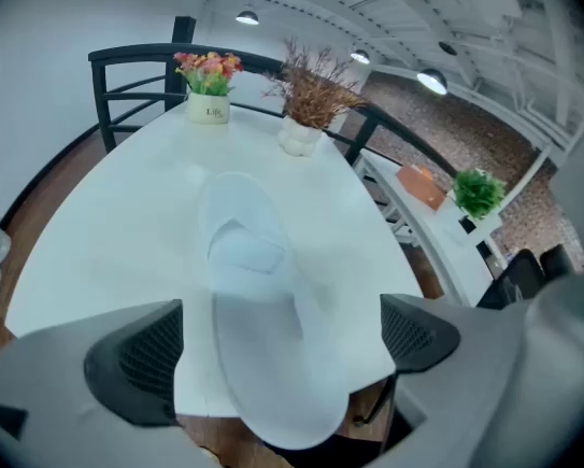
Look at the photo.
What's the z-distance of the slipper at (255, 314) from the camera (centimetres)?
Roughly 15.8 cm from the viewpoint.
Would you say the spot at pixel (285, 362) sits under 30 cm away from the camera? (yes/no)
yes
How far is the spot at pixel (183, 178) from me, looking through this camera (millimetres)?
Roughly 225 mm.
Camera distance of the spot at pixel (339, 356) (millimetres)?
The spot at pixel (339, 356) sits about 159 mm away.
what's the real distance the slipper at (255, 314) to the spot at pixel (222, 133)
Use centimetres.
approx 42.5 cm
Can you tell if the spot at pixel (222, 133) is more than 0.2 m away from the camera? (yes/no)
yes
